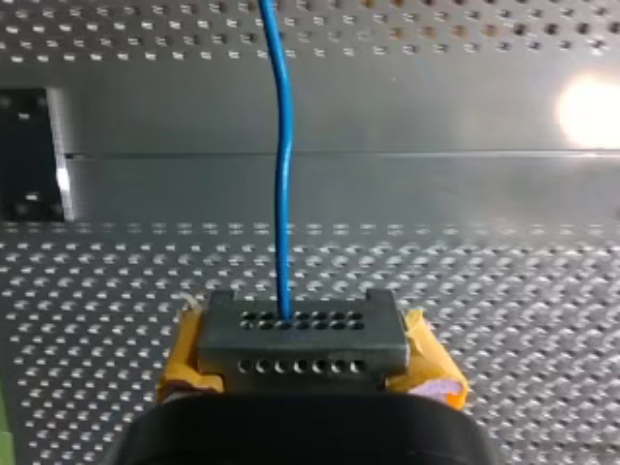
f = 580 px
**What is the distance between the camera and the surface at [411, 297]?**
approx. 44.5 centimetres

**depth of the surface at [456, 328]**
approx. 45.0 centimetres

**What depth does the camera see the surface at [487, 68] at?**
approx. 40.1 centimetres

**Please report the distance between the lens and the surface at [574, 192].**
approx. 41.7 centimetres

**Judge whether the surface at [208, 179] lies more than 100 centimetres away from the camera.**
no

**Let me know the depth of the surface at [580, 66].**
approx. 39.7 centimetres

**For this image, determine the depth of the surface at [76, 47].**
approx. 41.6 centimetres

